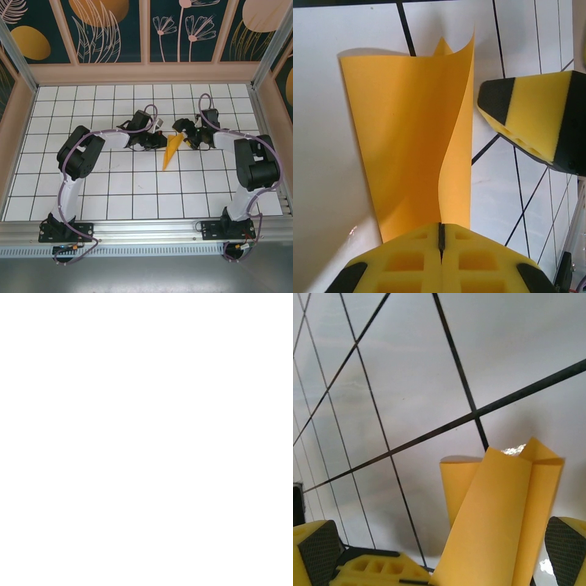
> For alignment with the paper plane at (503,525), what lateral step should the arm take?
3.0 cm to the right
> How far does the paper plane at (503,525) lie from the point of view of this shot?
~11.3 cm
